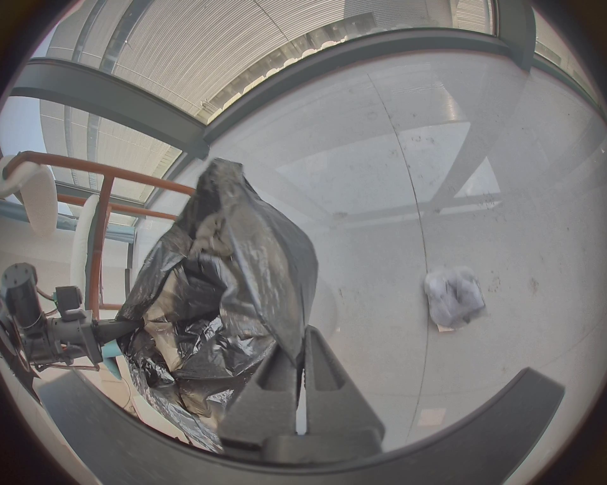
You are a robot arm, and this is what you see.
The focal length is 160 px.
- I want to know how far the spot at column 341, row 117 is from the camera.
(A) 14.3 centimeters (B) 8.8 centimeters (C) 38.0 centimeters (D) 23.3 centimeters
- (C) 38.0 centimeters
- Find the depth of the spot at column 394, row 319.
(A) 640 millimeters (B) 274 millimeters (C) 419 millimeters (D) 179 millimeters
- (B) 274 millimeters
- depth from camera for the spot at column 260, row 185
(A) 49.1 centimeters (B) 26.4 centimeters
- (A) 49.1 centimeters
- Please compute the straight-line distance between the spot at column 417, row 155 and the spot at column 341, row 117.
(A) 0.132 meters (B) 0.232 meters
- (B) 0.232 meters
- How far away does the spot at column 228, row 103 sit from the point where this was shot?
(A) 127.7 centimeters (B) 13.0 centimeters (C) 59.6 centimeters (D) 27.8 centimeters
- (C) 59.6 centimeters
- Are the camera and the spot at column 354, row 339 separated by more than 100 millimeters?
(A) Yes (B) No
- (A) Yes
